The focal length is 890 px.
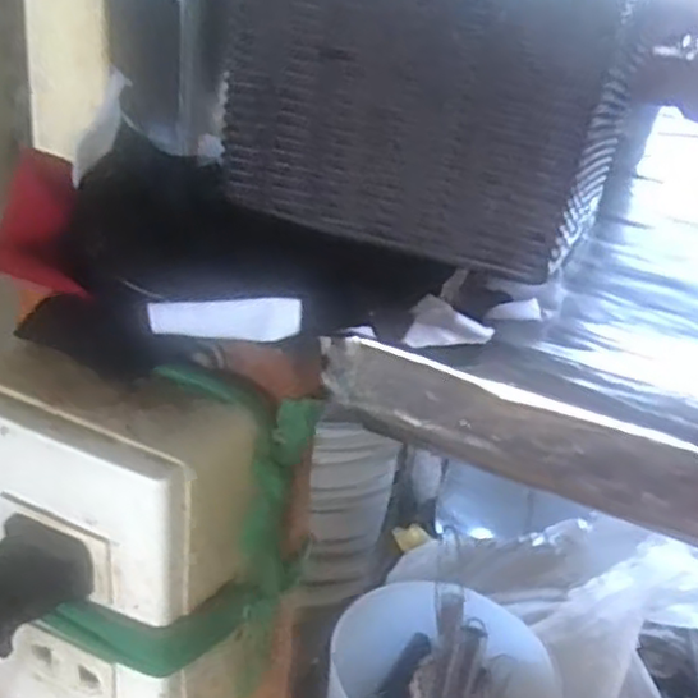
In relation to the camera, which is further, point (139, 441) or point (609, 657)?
point (609, 657)

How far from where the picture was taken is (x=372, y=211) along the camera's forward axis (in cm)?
27.8

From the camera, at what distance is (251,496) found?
0.239 m

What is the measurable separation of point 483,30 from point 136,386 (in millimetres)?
136

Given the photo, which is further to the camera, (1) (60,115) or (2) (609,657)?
(2) (609,657)

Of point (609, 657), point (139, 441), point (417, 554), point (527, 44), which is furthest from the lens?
point (417, 554)

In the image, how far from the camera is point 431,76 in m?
0.258

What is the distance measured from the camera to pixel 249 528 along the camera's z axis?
0.241m

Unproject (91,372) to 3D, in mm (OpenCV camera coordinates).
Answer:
(-69, 6, 235)

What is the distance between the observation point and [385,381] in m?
0.243

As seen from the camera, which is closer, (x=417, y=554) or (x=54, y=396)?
(x=54, y=396)

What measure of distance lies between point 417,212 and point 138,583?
0.135m

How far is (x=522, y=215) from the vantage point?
262 millimetres

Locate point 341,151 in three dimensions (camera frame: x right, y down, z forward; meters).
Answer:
(-0.002, -0.060, 0.274)

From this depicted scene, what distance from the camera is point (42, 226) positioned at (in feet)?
0.744

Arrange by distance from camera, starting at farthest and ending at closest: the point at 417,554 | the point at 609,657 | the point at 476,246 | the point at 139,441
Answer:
the point at 417,554 → the point at 609,657 → the point at 476,246 → the point at 139,441

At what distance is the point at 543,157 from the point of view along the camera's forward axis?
0.255 metres

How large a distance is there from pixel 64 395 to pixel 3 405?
0.051 ft

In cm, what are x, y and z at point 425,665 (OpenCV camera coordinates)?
(5.6, 23.5, 65.7)

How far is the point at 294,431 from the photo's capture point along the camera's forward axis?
0.790 feet

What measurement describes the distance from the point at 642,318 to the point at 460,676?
439 mm

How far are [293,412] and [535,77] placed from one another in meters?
0.113

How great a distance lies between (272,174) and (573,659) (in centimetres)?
48.8
